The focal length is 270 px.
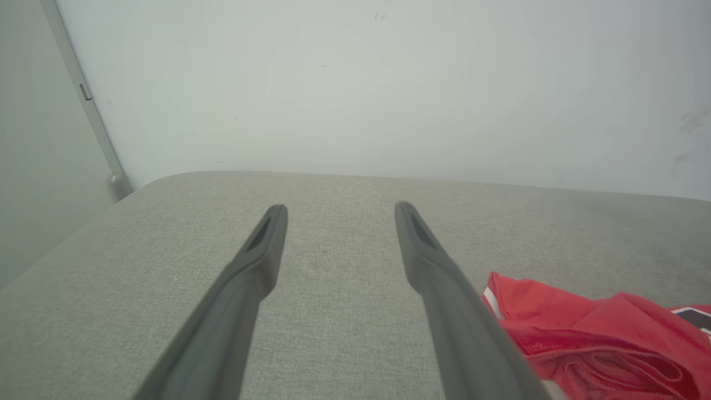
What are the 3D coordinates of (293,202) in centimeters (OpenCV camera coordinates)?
(-8.7, 1.7, 39.1)

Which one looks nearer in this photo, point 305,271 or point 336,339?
point 336,339

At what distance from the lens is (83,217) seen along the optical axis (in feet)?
2.07

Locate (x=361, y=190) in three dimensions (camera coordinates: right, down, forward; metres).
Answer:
(0.012, -0.001, 0.433)

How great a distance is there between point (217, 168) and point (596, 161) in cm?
93.5

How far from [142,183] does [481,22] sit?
3.023ft

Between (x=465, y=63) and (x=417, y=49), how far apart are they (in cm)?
10.0

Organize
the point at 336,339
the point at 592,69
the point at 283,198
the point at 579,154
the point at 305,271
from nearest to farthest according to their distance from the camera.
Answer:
the point at 336,339
the point at 305,271
the point at 283,198
the point at 592,69
the point at 579,154

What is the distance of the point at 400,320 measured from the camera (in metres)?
0.23

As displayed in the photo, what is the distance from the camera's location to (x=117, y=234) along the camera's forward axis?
1.090 ft

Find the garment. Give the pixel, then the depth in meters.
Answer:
(584, 333), 0.176 meters

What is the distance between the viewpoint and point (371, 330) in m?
0.22

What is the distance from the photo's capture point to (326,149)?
0.65 meters

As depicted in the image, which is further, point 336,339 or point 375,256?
point 375,256

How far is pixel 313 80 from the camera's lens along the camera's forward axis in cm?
57.8

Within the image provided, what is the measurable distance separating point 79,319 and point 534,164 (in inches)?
31.75

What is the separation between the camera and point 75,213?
61.2 centimetres

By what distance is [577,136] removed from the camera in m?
0.60
